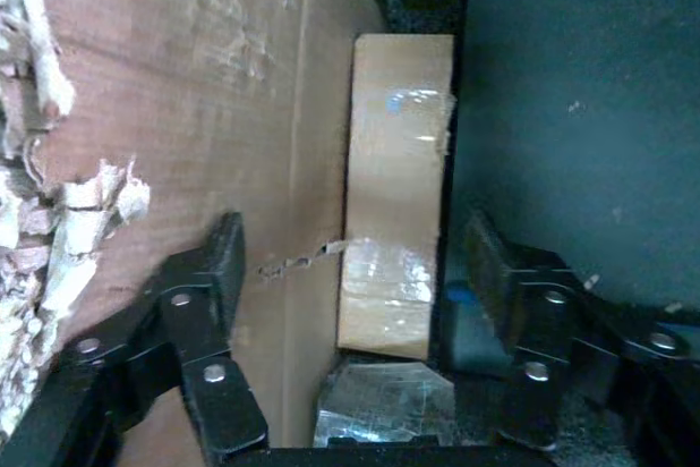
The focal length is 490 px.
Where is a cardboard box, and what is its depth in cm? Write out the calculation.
Location: (403, 62)
Edge pixels: (387, 354), (406, 35)
Apparent size = √((406 - 387)² + (354 - 35)²) = 320 px
Actual size ≈ 18.1 cm
Depth = focal length · actual size / apparent size = 490 · 18.1 / 320 = 27.7 cm
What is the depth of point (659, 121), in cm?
24.9
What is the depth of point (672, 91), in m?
0.25
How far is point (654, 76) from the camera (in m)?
0.25
